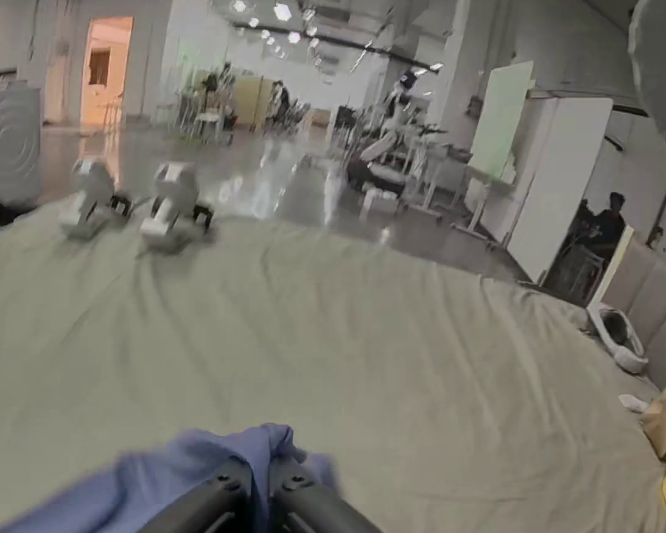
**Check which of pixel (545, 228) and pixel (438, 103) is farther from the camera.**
The farther one is pixel (438, 103).

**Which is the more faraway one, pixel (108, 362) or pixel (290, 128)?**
It would be pixel (290, 128).

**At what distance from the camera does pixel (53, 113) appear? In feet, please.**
It's 16.1 feet away.

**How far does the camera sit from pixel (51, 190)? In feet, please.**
Looks like 7.0 feet.

